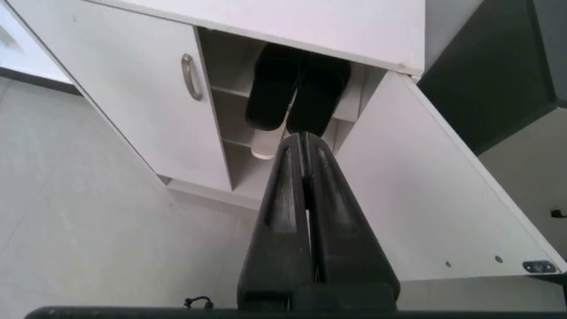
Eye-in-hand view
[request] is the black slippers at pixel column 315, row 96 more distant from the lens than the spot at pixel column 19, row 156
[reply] no
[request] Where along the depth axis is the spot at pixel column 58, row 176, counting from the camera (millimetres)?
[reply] Measured from the camera, the spot at pixel column 58, row 176 is 1050 millimetres away.
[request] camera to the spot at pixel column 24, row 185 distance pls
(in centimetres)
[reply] Seen from the camera, the spot at pixel column 24, row 185 lies at a depth of 103.4 centimetres.
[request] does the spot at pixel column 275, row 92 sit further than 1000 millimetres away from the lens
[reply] no
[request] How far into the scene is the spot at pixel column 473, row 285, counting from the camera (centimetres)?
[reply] From the lens, the spot at pixel column 473, row 285 is about 107.4 centimetres away.
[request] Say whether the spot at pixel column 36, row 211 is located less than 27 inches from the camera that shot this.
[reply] no
